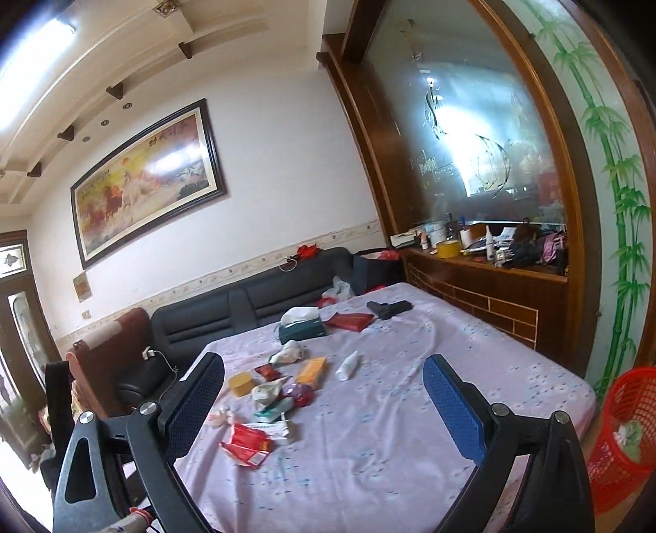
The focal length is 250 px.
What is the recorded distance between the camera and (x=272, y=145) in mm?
1860

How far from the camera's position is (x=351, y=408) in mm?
439

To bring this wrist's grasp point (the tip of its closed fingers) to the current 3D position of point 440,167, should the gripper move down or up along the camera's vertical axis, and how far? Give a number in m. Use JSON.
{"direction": "up", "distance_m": 0.597}

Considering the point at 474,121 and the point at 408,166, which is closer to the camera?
the point at 474,121

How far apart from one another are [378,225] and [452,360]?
68.22 inches

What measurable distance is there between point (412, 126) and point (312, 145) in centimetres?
102.6

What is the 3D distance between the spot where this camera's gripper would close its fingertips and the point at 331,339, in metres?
0.627

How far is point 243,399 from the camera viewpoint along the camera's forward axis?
559mm

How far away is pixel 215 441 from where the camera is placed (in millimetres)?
408

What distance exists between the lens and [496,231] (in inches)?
31.25

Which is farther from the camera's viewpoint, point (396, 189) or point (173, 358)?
point (173, 358)

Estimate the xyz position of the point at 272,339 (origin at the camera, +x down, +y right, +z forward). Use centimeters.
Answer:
(20.1, -18.5, 89.2)

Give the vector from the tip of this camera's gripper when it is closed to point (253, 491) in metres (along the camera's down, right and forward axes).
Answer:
(0.285, -0.108, 0.152)

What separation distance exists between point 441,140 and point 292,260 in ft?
4.518

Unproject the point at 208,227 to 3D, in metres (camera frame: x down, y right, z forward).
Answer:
(-0.484, -0.973, 1.954)

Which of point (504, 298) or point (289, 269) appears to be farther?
point (289, 269)

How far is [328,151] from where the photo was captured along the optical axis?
6.248 feet

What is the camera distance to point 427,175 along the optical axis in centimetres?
116.2

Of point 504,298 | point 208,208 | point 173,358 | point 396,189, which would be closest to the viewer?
point 504,298

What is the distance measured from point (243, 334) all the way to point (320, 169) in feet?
4.971

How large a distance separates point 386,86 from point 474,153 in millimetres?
801

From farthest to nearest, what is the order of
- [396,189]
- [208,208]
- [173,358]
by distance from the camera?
1. [208,208]
2. [173,358]
3. [396,189]

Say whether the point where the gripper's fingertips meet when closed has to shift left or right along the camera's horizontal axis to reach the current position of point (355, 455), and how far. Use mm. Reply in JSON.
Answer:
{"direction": "right", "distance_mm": 49}

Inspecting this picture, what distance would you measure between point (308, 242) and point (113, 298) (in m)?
2.145

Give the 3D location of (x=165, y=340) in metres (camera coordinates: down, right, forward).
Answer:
(0.471, -1.335, 1.803)

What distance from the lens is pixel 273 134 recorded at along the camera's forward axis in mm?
1838

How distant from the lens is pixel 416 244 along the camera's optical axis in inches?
49.85
